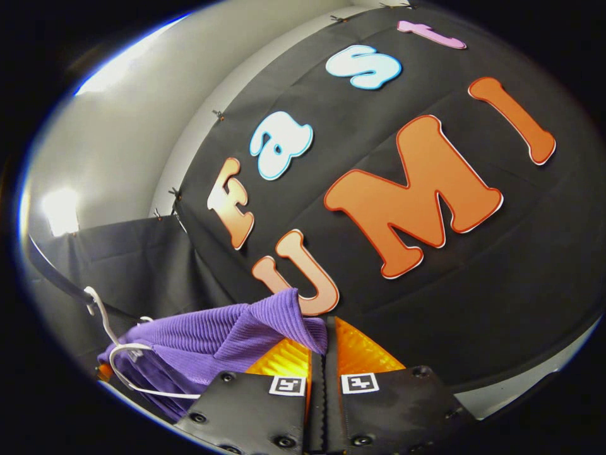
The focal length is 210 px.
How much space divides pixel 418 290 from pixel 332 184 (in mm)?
417

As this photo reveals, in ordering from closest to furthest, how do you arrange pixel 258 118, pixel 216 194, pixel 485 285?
1. pixel 485 285
2. pixel 258 118
3. pixel 216 194

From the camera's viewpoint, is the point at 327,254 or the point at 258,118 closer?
the point at 327,254

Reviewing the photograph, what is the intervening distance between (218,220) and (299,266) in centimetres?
46.4

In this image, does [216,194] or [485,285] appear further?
[216,194]

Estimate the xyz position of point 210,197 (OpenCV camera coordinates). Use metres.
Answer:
(-0.439, -0.161, 0.877)

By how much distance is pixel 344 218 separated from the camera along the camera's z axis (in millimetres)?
543

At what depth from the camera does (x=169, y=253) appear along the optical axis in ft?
2.846

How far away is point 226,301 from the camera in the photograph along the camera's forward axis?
34.80 inches

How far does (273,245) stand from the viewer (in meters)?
0.698

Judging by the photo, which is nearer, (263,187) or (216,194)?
(263,187)

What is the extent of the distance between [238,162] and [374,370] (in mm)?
833

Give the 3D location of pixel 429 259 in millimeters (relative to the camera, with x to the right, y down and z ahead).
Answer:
(322, 92, 437)

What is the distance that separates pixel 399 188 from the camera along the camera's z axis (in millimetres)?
445

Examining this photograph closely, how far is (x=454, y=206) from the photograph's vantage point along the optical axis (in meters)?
0.377

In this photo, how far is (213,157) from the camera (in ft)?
2.794

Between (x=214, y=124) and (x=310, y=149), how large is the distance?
64.7 cm

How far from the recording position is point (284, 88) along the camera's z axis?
597 mm

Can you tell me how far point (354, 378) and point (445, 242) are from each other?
47.8cm

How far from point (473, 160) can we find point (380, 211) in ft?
0.954

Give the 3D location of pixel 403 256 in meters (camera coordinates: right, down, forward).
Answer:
(0.259, 0.086, 0.471)

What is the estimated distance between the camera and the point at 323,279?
616 millimetres

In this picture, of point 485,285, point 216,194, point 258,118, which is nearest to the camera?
point 485,285
